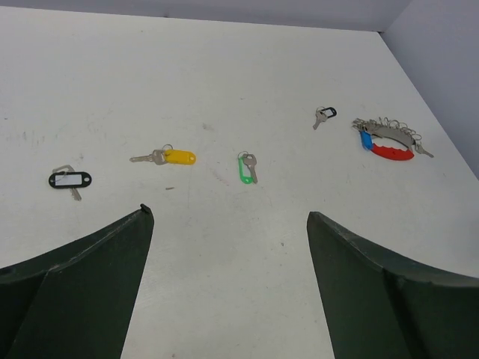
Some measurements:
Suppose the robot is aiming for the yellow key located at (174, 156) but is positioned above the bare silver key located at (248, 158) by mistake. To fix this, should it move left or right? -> Left
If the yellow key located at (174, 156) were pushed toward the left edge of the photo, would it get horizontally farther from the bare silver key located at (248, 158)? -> Yes
